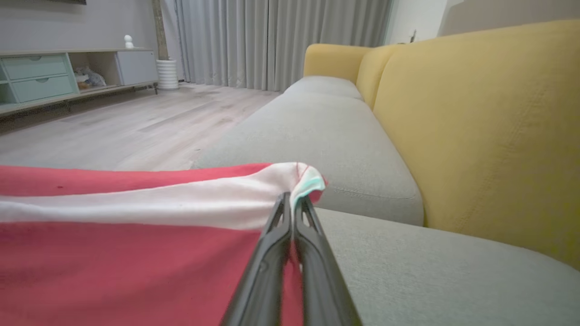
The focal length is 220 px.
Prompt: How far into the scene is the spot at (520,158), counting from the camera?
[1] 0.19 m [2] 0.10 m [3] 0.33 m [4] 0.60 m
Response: [3] 0.33 m

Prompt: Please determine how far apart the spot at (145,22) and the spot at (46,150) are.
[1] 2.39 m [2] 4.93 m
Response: [1] 2.39 m

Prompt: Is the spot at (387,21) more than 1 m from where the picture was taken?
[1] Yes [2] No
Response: [1] Yes

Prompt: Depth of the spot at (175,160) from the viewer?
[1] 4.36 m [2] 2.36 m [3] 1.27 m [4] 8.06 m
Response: [3] 1.27 m

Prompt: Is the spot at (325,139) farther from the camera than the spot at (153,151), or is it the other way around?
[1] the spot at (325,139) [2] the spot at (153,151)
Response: [2] the spot at (153,151)

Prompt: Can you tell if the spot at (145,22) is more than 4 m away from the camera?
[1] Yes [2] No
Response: [2] No

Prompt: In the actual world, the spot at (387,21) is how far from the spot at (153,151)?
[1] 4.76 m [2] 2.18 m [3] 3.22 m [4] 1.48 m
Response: [3] 3.22 m

